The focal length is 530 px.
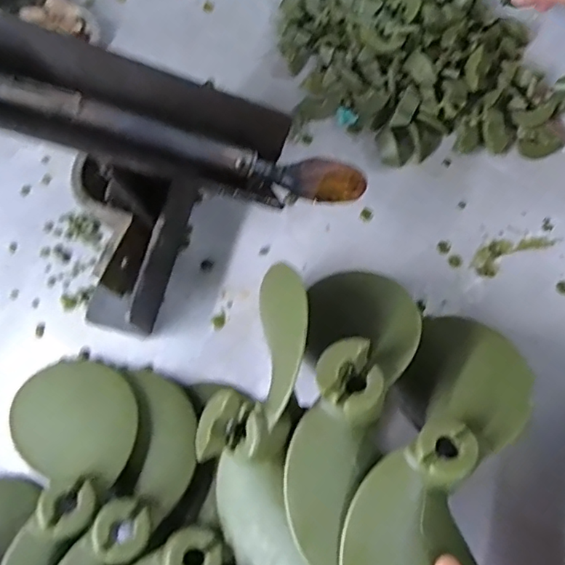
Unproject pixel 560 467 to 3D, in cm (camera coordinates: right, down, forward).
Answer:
(14.3, 9.5, 27.2)

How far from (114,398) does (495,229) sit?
0.23 m

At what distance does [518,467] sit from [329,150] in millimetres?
207

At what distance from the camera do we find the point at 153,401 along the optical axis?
27.8 cm

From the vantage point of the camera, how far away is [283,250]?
1.022ft

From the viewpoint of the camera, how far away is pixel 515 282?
0.30m

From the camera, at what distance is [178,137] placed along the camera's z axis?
0.24m

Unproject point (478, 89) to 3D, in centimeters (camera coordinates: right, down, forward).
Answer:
(12.1, -11.8, 31.3)

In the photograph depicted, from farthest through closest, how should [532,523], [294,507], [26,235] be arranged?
[26,235], [532,523], [294,507]

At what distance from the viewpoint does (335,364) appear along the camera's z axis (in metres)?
0.21

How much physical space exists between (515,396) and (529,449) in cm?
6.4

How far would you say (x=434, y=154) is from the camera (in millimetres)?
319

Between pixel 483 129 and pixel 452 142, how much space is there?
0.77 inches

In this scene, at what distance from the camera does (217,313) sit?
30.8 centimetres

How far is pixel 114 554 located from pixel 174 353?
0.334 ft

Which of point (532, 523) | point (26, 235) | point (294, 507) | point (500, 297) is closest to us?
point (294, 507)

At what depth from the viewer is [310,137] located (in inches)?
12.97

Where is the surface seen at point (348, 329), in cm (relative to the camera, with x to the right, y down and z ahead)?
(3.1, 2.2, 25.0)

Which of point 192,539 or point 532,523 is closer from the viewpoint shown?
point 192,539

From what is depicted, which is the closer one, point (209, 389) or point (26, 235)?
point (209, 389)

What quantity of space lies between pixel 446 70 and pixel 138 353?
0.812 feet

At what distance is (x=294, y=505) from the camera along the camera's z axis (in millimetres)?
213
